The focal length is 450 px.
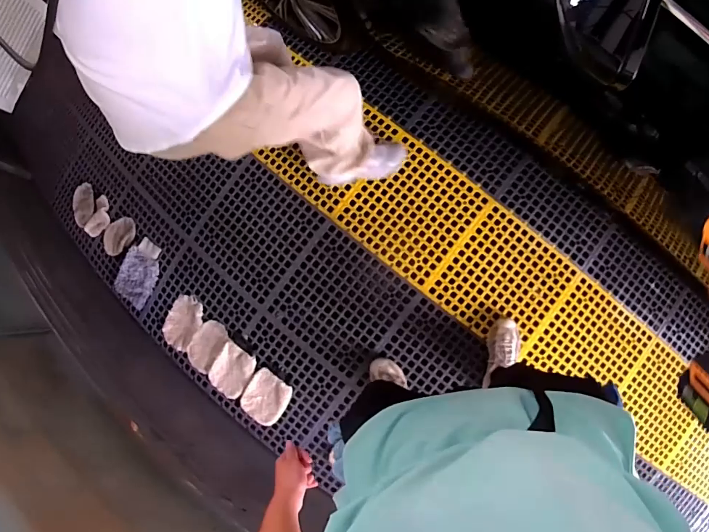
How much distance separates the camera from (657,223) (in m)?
1.231

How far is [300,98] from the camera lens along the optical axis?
886 millimetres

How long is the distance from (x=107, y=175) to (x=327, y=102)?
1.337 metres

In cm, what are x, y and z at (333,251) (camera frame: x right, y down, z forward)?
(-7.4, -5.1, 155.6)

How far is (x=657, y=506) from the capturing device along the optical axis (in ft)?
0.940

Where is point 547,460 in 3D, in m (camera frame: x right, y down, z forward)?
(0.162, 0.174, 0.338)

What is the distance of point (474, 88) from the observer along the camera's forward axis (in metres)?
1.395

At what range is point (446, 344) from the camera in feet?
4.897

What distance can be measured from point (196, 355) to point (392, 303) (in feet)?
2.557

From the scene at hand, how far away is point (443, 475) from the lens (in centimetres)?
34.5

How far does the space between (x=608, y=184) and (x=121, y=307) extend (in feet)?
6.491

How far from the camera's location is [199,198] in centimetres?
165.9

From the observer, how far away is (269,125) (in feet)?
2.854

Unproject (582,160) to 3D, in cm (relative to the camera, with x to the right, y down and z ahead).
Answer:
(76.4, -36.7, 134.7)

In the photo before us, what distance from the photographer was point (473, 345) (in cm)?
148.9
